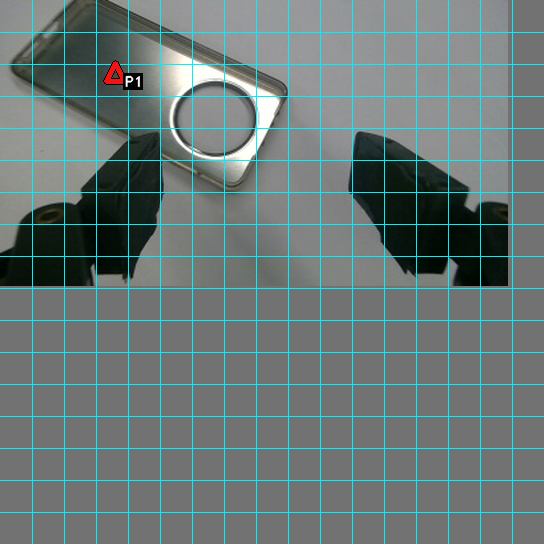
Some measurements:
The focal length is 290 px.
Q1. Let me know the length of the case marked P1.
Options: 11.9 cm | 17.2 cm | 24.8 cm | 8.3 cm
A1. 17.2 cm

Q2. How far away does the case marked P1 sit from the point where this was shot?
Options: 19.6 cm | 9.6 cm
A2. 19.6 cm

